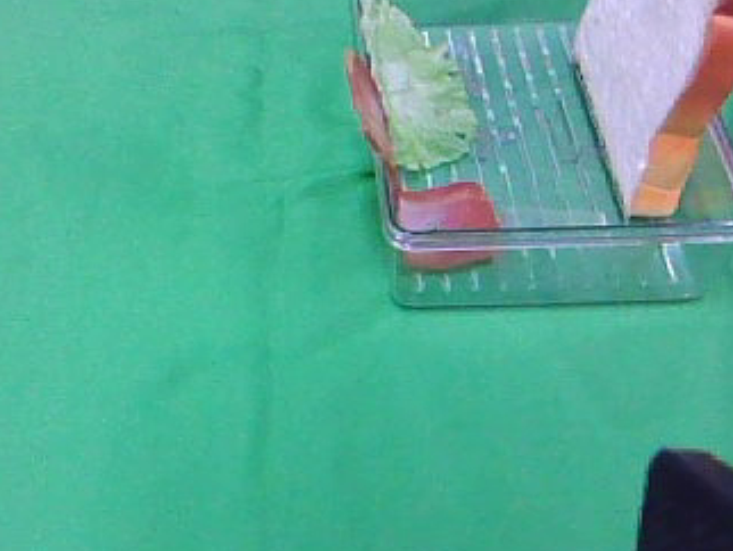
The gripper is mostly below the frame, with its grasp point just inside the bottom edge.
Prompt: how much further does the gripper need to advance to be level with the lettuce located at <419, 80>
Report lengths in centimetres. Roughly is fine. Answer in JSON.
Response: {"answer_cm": 41}

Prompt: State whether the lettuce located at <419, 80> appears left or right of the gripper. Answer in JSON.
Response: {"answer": "right"}

